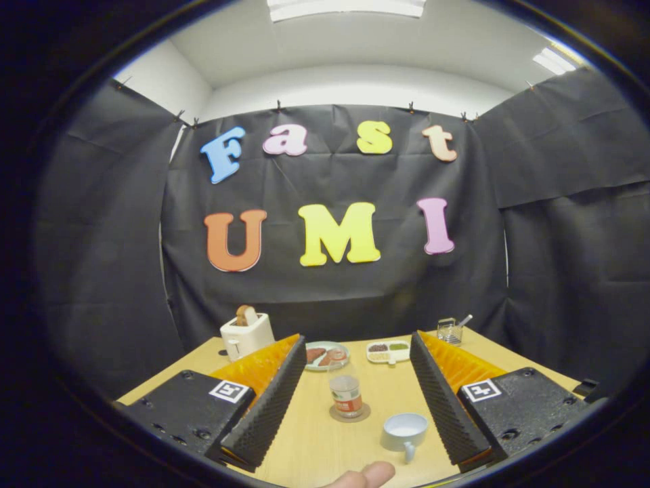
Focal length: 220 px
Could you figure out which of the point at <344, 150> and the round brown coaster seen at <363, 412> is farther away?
the point at <344, 150>

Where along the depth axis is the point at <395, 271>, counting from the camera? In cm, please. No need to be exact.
93 cm

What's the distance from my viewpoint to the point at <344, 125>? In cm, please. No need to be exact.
105 cm

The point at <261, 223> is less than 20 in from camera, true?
no

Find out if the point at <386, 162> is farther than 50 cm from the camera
yes

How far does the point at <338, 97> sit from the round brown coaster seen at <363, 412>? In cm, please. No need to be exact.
166 cm

